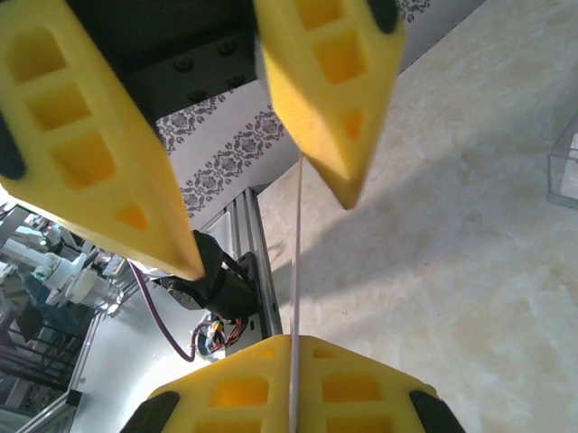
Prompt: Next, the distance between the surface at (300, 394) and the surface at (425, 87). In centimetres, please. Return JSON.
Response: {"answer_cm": 59.4}

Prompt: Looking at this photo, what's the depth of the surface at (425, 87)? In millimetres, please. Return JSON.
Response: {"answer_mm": 562}

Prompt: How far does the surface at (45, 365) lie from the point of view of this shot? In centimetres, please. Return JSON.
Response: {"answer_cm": 285.3}

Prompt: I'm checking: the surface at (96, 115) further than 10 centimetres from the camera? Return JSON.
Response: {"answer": false}

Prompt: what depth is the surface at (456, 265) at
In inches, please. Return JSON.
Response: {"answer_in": 13.7}

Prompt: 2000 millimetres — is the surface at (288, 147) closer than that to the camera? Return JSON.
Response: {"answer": true}

